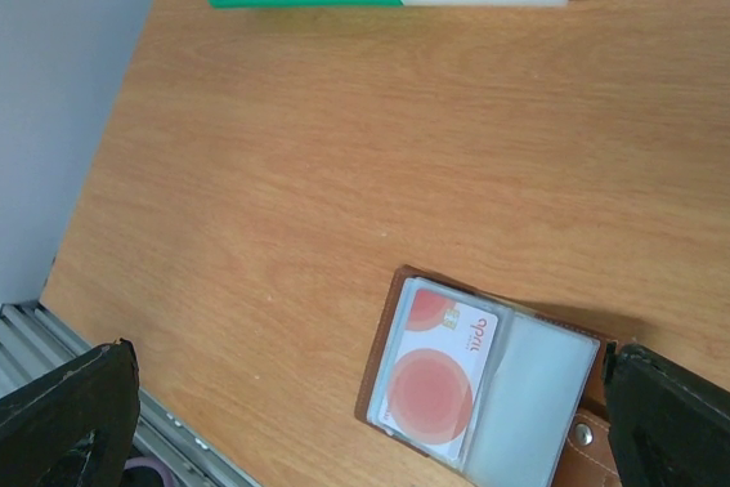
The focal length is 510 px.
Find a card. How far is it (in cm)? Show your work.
Position in the image: (434, 376)
Edge pixels: (417, 443), (453, 291)
Span in the image = √((453 - 417)² + (443 - 291)²) = 156 px
Physical span ≈ 9.1 cm
Distance from the camera = focal length · physical span / span in the image = 510 · 9.1 / 156 = 29.8 cm
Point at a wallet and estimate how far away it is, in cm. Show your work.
Position in the image: (479, 381)
Edge pixels: (469, 480), (531, 308)
Span in the image = √((531 - 469)² + (480 - 308)²) = 183 px
Physical span ≈ 9.9 cm
Distance from the camera = focal length · physical span / span in the image = 510 · 9.9 / 183 = 27.6 cm
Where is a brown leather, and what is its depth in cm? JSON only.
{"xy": [585, 478], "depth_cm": 23.3}
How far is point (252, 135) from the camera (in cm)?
46.9
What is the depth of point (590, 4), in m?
0.32
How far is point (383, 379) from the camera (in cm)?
31.7
